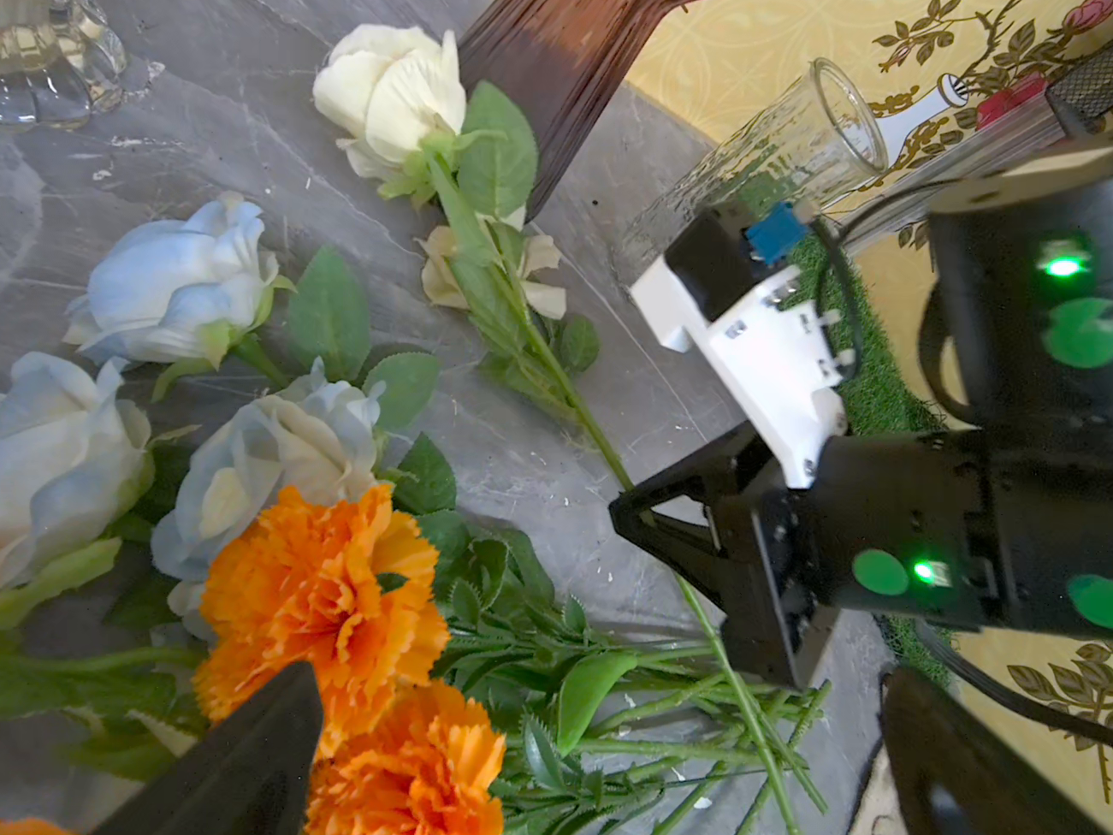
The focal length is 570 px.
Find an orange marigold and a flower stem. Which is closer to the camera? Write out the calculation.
Orange marigold: at (293, 601), depth ~ 14.9 cm
Flower stem: at (248, 348), depth ~ 25.3 cm
Compare the depths: 14.9 < 25.3
Closer to the camera: orange marigold
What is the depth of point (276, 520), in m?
0.163
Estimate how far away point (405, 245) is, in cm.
35.5
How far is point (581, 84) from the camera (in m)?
0.310
